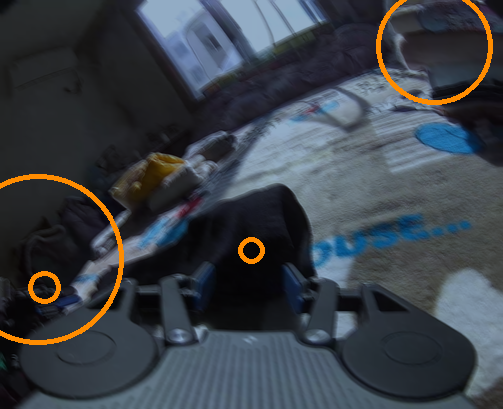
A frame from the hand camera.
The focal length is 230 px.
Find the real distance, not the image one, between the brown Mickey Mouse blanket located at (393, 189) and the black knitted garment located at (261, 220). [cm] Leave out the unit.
13.8
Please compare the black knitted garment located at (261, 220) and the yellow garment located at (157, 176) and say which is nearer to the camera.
black knitted garment
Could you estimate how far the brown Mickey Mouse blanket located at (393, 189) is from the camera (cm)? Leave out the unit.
19.9
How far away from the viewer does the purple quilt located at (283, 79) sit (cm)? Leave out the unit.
133.8
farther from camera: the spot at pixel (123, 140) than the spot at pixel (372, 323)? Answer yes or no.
Yes.
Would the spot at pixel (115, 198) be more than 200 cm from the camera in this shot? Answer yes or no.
No.
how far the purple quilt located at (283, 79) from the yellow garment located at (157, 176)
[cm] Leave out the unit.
111.7
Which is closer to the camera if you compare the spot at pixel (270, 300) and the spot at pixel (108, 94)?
spot at pixel (270, 300)
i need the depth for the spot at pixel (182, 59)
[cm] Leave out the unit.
169.0
